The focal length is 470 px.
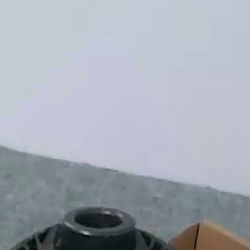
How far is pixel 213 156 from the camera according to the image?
466 millimetres

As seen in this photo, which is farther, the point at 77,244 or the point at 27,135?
the point at 27,135

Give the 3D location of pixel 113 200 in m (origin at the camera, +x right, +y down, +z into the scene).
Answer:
(-0.011, 0.072, 0.440)

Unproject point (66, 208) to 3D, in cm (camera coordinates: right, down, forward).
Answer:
(-5.3, 7.6, 42.5)

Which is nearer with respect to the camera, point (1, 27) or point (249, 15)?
point (249, 15)

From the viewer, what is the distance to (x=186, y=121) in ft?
1.521

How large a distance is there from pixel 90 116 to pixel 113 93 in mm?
39

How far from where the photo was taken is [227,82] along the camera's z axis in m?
0.436

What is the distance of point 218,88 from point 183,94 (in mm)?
35

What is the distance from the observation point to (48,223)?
1.317 ft

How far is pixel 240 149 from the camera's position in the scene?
0.455m

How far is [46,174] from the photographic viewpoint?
48.7 cm

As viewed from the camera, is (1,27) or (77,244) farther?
(1,27)

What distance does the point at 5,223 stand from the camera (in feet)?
1.317

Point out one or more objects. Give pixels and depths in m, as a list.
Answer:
- white wall (129,18): 0.447 m

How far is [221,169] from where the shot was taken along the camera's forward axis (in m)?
0.467

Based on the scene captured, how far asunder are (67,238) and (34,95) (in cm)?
41.4

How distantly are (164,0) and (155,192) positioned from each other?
0.183 m
